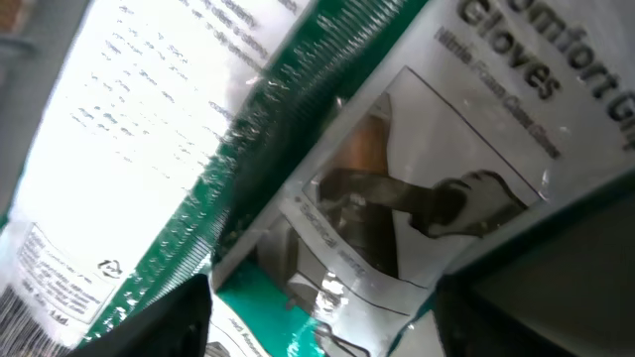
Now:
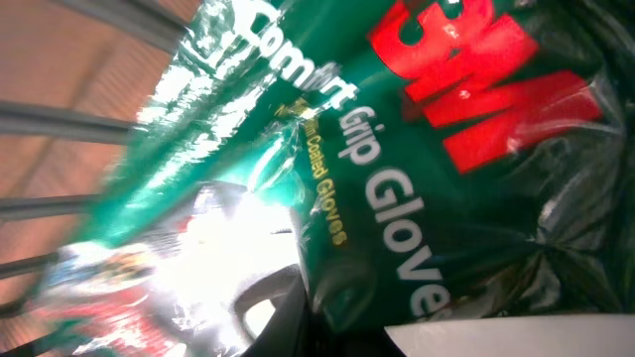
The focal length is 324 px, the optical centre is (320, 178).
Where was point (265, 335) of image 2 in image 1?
on the gripper
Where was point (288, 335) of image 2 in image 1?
on the gripper
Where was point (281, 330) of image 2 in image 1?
on the gripper
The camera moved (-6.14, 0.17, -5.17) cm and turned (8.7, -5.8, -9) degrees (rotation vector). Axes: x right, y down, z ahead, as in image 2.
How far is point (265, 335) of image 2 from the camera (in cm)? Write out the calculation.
Match in image 1: it moves with the camera, so can't triangulate
Depth ≈ 6.2 cm
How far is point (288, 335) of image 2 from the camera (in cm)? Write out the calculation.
Match in image 1: it moves with the camera, so can't triangulate
Depth ≈ 6.2 cm
